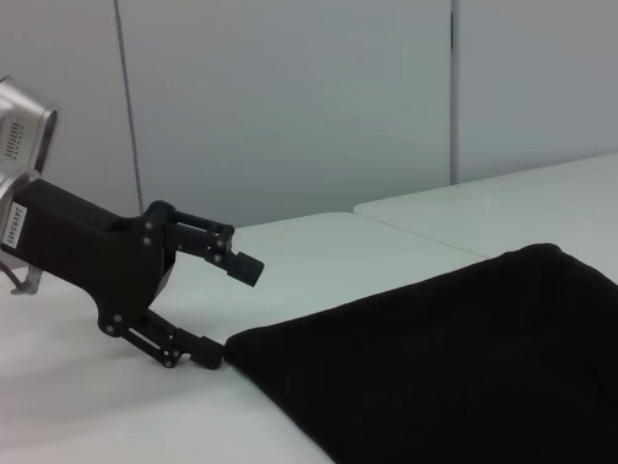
The direct distance between the surface at (52,436) and the surface at (465,150) works out to 72.0 centimeters.
The surface at (52,436) lies at roughly 40.0 centimeters from the camera.
Along the viewing axis, the surface at (421,101) lies beyond the surface at (282,406) by 54.5 centimeters.
Of the surface at (417,177) and the surface at (565,426), the shallower in depth is the surface at (565,426).
The camera sees the surface at (465,150) at a depth of 99.3 centimeters.
